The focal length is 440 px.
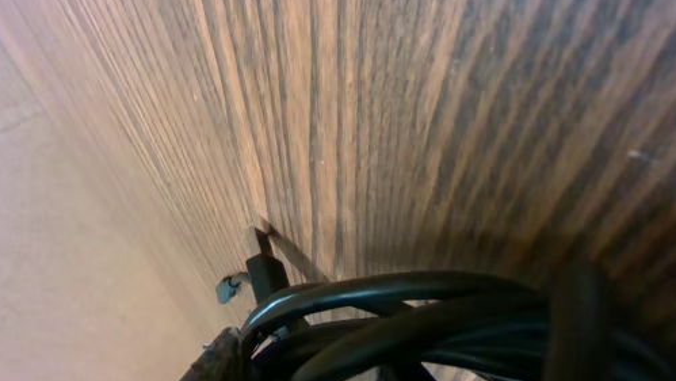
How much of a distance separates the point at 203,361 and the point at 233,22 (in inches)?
2.87

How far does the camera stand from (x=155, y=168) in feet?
0.78

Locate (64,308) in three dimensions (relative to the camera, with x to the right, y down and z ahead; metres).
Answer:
(-0.369, 0.159, 0.574)

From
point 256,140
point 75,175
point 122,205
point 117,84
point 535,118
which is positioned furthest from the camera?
point 75,175

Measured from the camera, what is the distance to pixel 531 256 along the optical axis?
0.08 m

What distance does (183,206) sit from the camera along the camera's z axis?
9.55 inches

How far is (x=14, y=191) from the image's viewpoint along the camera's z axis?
0.45m

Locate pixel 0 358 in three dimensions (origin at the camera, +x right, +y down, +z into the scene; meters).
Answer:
(-0.430, 0.214, 0.538)

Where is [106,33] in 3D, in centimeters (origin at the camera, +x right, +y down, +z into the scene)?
(-9.1, -6.1, 16.7)

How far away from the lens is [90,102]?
0.26 m

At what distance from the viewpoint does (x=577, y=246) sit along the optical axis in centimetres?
7.0

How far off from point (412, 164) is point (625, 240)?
37 mm

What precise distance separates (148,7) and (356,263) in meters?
0.10

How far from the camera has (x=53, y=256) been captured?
0.53 meters

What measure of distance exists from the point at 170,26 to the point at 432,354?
0.360 ft

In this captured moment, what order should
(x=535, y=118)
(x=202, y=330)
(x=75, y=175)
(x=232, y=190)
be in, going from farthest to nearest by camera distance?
(x=202, y=330) → (x=75, y=175) → (x=232, y=190) → (x=535, y=118)

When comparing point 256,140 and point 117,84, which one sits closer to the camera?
point 256,140

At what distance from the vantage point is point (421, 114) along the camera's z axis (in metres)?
0.08

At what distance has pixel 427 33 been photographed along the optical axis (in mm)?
66

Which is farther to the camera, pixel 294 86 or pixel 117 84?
pixel 117 84

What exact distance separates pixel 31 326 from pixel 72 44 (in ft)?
1.63

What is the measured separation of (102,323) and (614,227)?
2.350ft

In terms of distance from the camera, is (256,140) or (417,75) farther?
(256,140)
